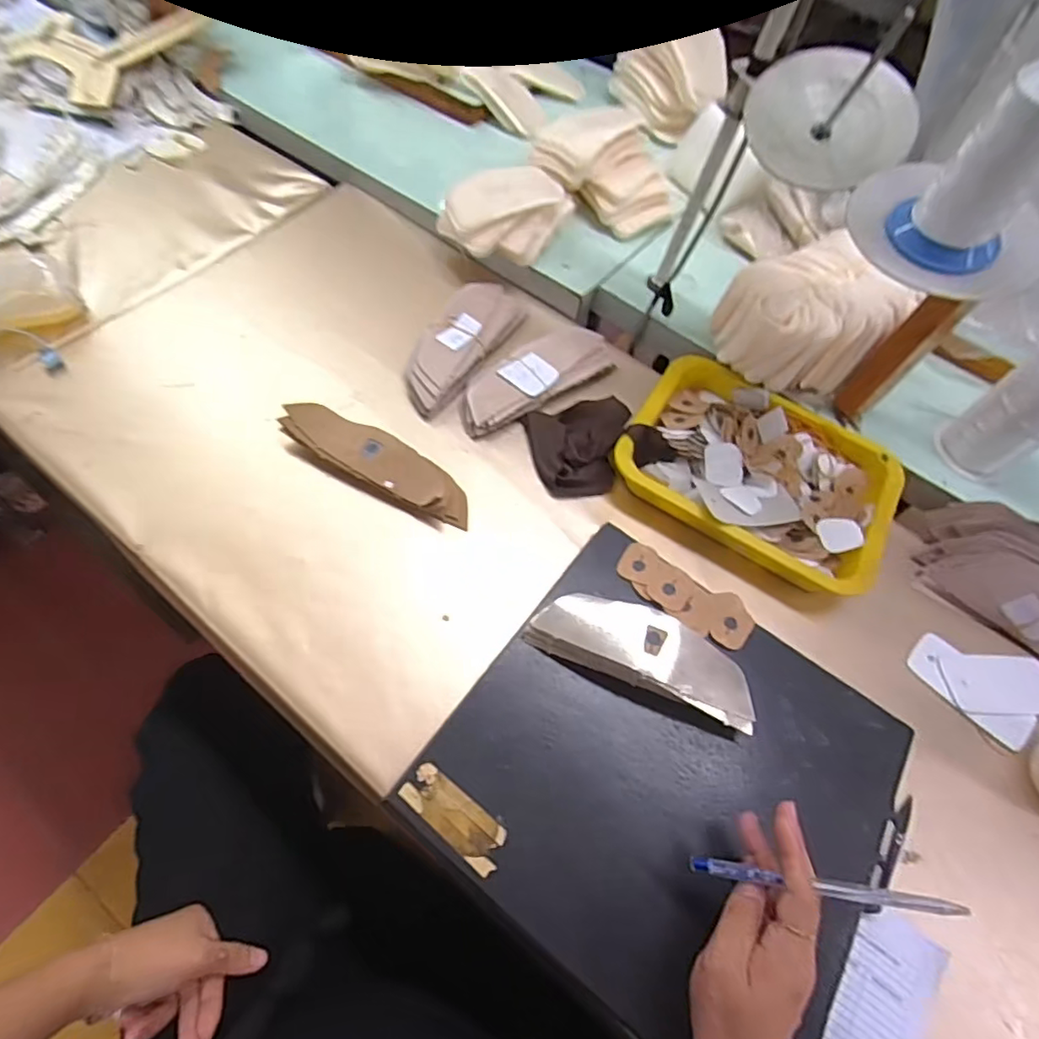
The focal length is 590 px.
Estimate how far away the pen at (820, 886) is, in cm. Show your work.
Edge pixels: (689, 864), (970, 914)
Physical size across the view ~ 17.1 cm
Apparent size = sqrt((970 - 689)**2 + (914 - 864)**2) = 285 px
Distance from the camera = focal length * physical size / apparent size = 590 * 17.1 / 285 = 35.4 cm
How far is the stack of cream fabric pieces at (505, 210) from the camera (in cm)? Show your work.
Edge pixels: (535, 166), (469, 256)
Physical size across the view ~ 13.3 cm
Apparent size = sqrt((535 - 469)**2 + (256 - 166)**2) = 112 px
Distance from the camera = focal length * physical size / apparent size = 590 * 13.3 / 112 = 70.1 cm
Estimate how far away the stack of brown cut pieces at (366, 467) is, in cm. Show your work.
Edge pixels: (283, 407), (468, 512)
Physical size across the view ~ 20.8 cm
Apparent size = sqrt((468 - 283)**2 + (512 - 407)**2) = 213 px
Distance from the camera = focal length * physical size / apparent size = 590 * 20.8 / 213 = 57.6 cm
